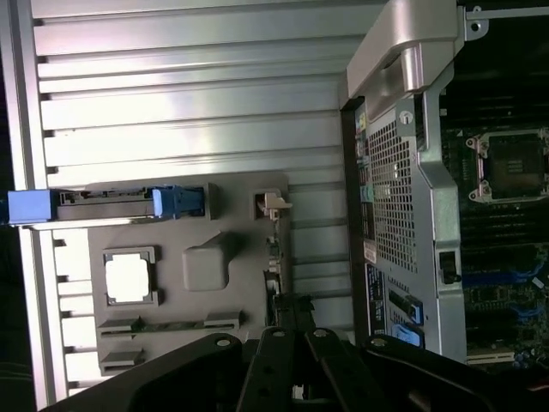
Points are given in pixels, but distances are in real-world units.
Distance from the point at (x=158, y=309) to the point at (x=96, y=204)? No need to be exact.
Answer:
Around 0.19 meters.
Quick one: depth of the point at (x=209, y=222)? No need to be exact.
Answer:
I'd estimate 0.37 meters.
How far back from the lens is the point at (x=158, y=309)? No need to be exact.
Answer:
Its depth is about 0.36 meters.
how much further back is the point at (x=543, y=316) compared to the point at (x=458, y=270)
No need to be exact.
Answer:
My estimate is 0.15 meters.
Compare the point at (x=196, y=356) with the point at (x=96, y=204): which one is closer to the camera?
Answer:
The point at (x=196, y=356) sits closer.
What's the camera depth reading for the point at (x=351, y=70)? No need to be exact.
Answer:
I'd estimate 0.30 meters.
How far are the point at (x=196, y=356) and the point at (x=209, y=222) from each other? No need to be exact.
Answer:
They're about 0.28 meters apart.
